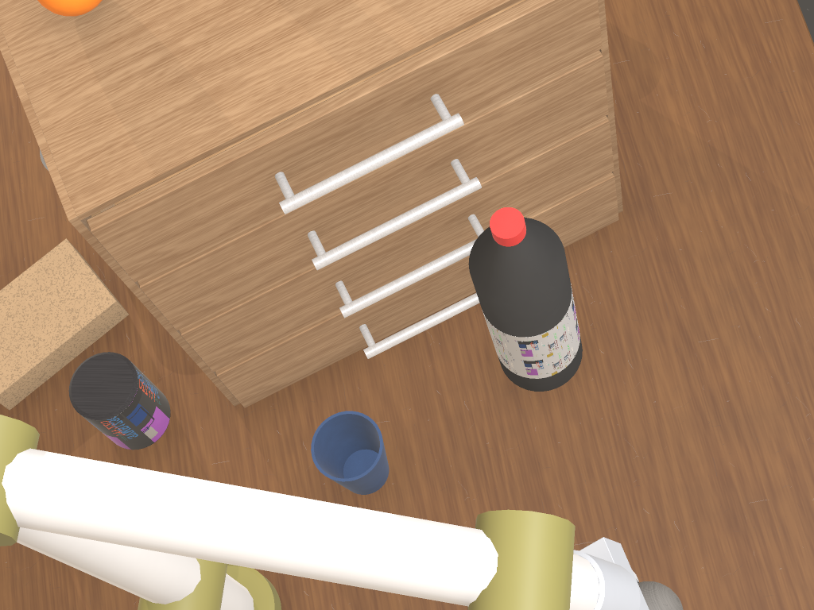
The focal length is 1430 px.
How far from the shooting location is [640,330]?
4.892ft

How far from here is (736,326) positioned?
1474 millimetres

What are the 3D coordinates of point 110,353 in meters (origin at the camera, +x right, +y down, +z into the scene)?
(-0.306, 0.050, 1.470)

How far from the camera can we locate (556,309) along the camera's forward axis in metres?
1.315

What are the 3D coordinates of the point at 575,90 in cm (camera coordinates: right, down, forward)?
(15.0, -19.1, 126.9)

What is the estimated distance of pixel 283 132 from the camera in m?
1.134

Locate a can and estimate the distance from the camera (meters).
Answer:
(119, 400), 1.444 meters

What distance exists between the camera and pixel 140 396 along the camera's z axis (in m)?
1.460

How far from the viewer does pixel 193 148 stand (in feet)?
3.716

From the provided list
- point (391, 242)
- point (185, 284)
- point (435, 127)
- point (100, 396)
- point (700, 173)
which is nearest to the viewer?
point (435, 127)

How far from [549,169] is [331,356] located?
1.041 feet

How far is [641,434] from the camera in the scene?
144.8cm

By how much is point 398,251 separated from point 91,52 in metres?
0.356

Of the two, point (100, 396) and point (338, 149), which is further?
point (100, 396)

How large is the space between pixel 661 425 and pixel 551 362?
137mm

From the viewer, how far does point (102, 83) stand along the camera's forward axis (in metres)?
1.173

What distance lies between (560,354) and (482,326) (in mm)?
137

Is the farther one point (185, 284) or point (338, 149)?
point (185, 284)
